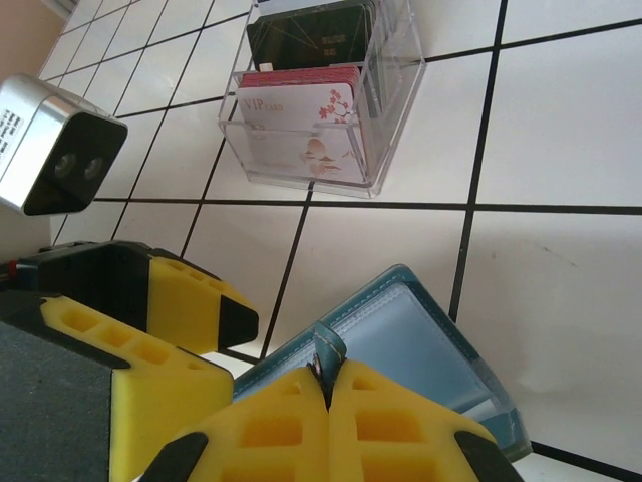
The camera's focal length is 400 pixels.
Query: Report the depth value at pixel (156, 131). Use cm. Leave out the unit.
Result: 38.1
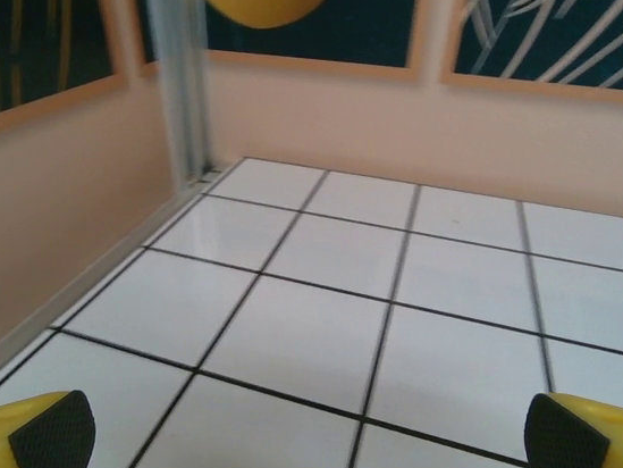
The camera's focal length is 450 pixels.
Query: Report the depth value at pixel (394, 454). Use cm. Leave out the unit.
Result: 21.9
